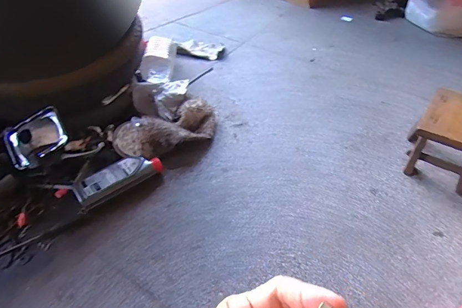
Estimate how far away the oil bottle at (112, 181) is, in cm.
94.9
